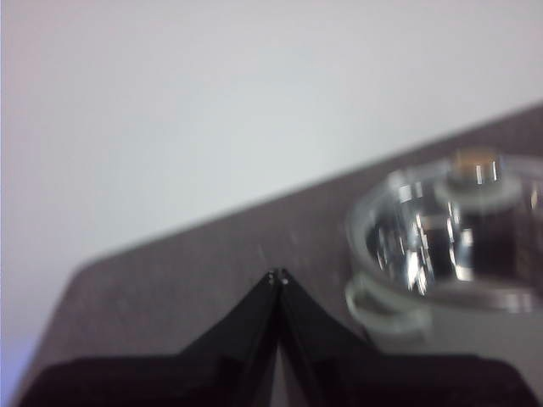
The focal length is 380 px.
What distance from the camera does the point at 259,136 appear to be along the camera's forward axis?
2.539 ft

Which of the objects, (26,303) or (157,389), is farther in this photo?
(26,303)

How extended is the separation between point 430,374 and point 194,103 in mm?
718

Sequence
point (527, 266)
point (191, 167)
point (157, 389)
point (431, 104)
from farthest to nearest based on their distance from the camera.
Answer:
1. point (431, 104)
2. point (191, 167)
3. point (527, 266)
4. point (157, 389)

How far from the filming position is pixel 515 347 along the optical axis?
27.2 cm

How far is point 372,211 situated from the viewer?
1.316ft

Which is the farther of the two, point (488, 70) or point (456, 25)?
point (488, 70)

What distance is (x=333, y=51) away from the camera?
0.745 meters

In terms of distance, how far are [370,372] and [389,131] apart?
85.0 cm

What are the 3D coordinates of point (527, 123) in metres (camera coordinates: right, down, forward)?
(0.491, -0.159, 0.762)

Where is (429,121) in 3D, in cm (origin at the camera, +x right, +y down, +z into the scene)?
(34.0, -18.5, 86.6)

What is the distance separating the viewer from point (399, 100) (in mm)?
826

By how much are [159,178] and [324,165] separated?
34.6 centimetres

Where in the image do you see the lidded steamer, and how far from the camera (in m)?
[449,246], 0.430 m

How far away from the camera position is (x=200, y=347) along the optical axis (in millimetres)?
82

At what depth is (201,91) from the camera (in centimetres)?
71.2

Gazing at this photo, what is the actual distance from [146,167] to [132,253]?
0.564 feet

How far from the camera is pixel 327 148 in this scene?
829 mm
